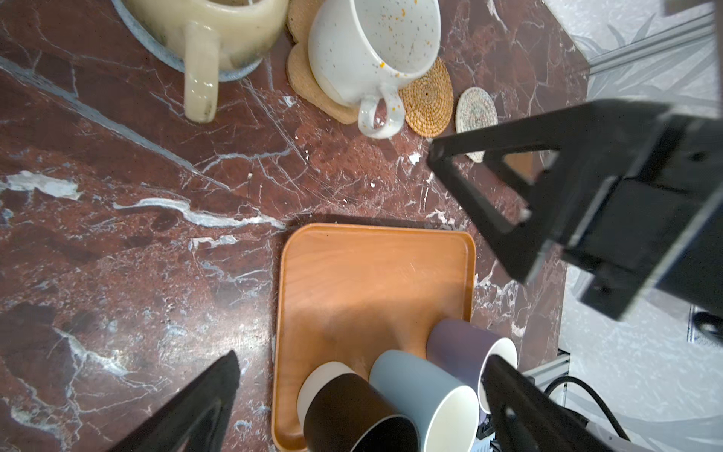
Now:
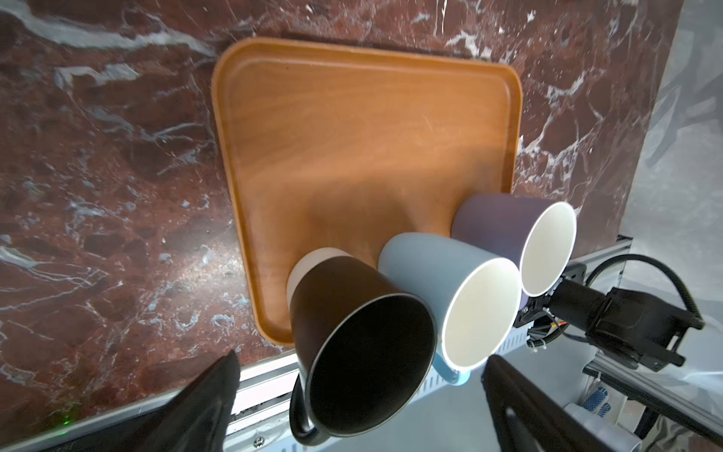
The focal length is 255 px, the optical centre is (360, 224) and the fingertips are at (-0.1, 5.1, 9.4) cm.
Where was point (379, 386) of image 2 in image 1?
out of view
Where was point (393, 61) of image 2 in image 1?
[393, 231]
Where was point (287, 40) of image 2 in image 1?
[332, 223]
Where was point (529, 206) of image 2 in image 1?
[483, 337]
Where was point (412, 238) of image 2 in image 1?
[398, 357]
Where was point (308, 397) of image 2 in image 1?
out of view
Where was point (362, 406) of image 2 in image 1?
out of view
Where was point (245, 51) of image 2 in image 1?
[308, 229]
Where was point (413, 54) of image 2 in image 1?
[405, 227]
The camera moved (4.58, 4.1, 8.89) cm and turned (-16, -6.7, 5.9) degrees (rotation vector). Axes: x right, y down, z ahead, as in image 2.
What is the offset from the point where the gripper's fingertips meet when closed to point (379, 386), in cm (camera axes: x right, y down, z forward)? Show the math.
Match in image 1: out of view, so can't triangulate
Estimated depth ≈ 17.9 cm
Right of the camera ≈ 1.3 cm
Down from the camera ≈ 10.6 cm
Offset = (right, down, depth) − fingertips = (1.3, 10.6, 17.9) − (-0.1, 5.1, 9.4) = (1.4, 5.5, 8.5) cm
Would the fingertips close on that exact spot? no
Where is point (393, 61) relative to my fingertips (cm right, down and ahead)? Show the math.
Match in image 1: (393, 231)
Lens distortion: small, but non-square pixels can throw off triangulation
Estimated depth ≈ 21.3 cm
Right of the camera ≈ 2.7 cm
Down from the camera ≈ -12.8 cm
Offset = (right, down, depth) − fingertips = (2.7, -12.8, 21.3) − (-0.1, 5.1, 9.4) = (2.8, -17.9, 11.9) cm
Would the fingertips close on that exact spot? no
